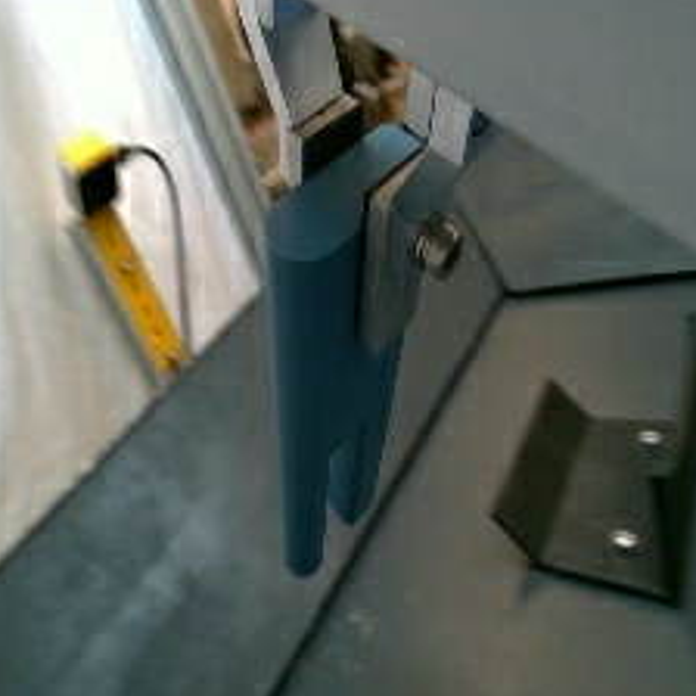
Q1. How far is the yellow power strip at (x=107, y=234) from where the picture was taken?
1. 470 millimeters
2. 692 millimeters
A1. 1. 470 millimeters

